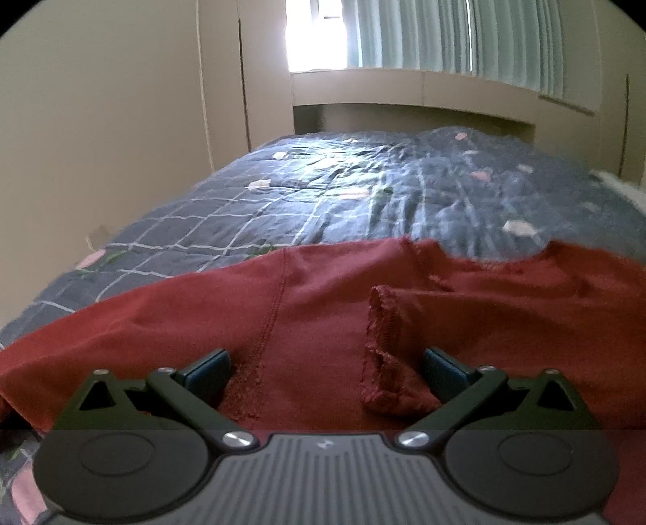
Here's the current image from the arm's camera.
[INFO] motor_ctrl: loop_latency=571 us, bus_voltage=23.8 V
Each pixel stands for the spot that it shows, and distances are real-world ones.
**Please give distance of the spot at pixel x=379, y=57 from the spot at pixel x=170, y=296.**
Close to 207 centimeters.

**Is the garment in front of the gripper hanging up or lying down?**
It is lying down on the bed.

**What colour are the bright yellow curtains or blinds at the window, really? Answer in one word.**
Teal

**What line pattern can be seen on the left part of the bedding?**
A grid of pale lines

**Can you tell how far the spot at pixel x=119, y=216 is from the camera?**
Maybe 104 centimeters.

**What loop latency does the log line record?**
571 us

